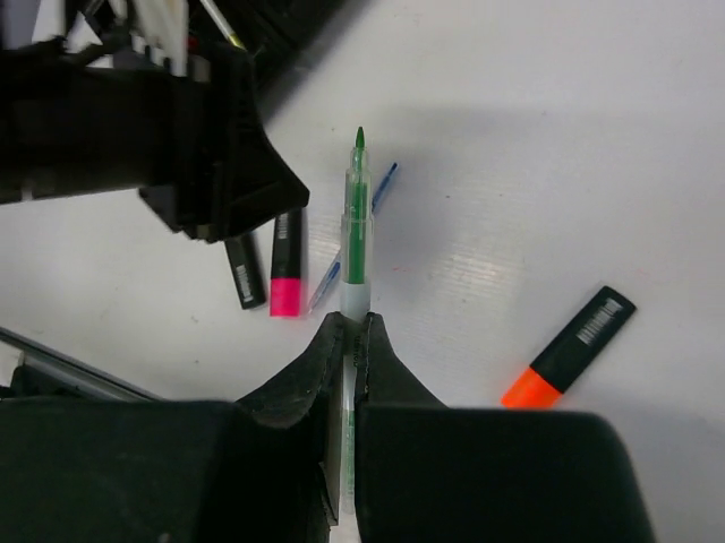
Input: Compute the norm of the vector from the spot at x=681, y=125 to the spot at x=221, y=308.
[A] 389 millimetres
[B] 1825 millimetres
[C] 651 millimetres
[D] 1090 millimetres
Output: [A] 389 millimetres
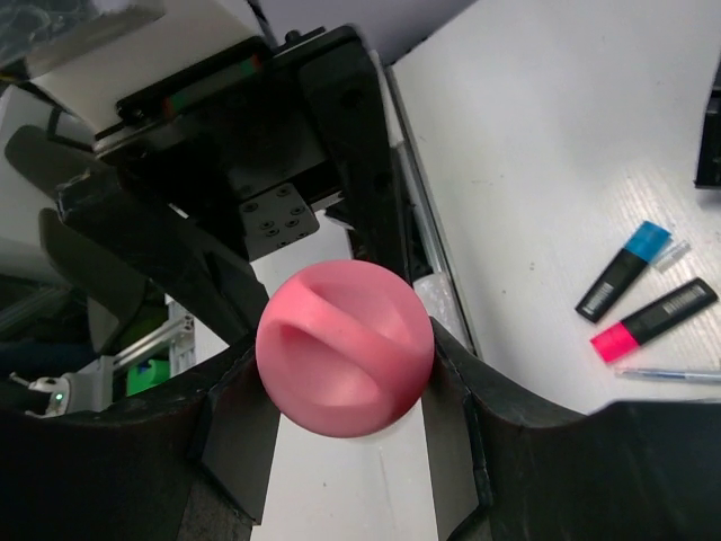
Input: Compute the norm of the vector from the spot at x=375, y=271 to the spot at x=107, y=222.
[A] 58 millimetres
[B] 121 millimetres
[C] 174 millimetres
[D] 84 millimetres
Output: [D] 84 millimetres
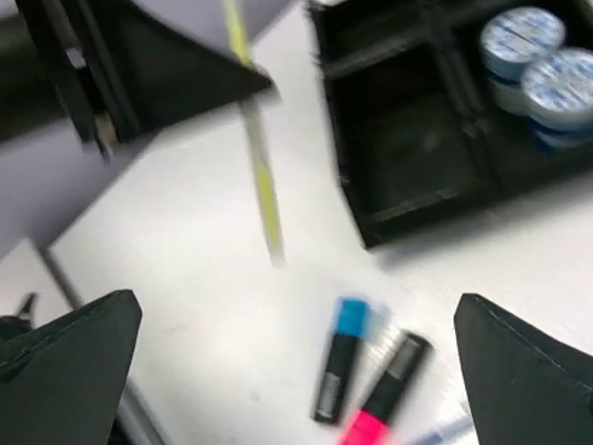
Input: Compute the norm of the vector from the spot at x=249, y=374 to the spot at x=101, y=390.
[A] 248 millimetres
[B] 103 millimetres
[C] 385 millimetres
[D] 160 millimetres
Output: [C] 385 millimetres
